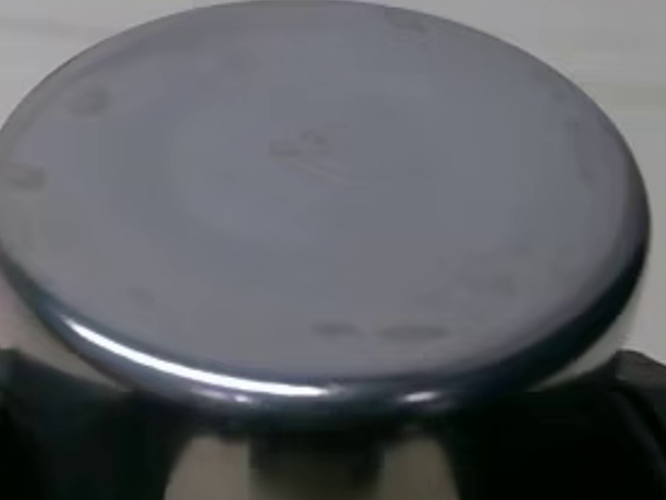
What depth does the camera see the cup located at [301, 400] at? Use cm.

That's 6.0 centimeters.

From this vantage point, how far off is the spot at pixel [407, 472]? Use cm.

That's 6.4 centimeters.

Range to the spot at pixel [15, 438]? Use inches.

The spot at pixel [15, 438] sits about 2.9 inches away.

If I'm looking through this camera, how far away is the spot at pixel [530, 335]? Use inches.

I'd estimate 2.6 inches.

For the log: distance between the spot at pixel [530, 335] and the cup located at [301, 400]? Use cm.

Looks like 1.6 centimeters.

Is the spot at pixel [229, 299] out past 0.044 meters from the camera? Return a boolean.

True

